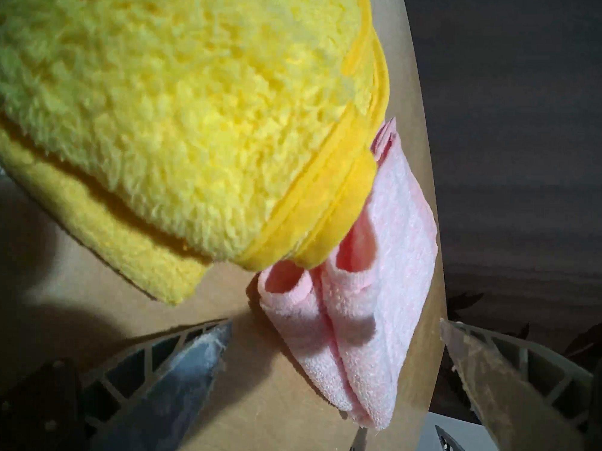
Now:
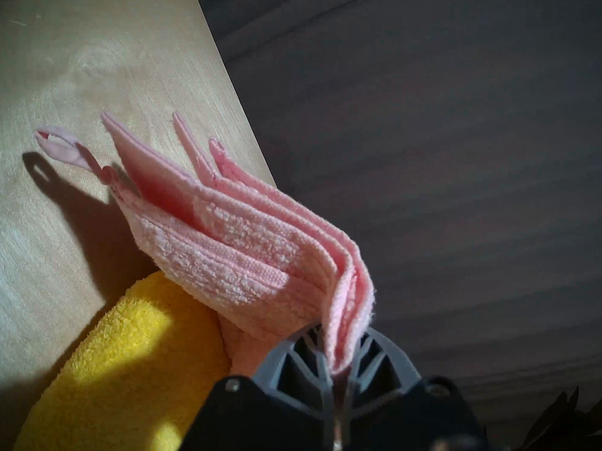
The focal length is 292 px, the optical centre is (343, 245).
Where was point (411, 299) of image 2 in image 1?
[486, 164]
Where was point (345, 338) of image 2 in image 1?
moved
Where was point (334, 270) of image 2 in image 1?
moved
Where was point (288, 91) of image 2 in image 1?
out of view
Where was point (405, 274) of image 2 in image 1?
[488, 131]
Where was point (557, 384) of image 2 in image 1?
out of view
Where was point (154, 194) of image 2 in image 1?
moved
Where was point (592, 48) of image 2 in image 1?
out of view
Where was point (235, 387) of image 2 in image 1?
on the gripper
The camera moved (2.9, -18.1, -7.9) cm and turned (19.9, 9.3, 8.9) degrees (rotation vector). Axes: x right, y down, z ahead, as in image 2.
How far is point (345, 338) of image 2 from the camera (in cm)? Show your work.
In image 1: it moved, so can't triangulate
Depth by eye ≈ 10.9 cm
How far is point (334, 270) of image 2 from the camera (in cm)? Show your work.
In image 1: it moved, so can't triangulate
Depth by eye ≈ 12.7 cm
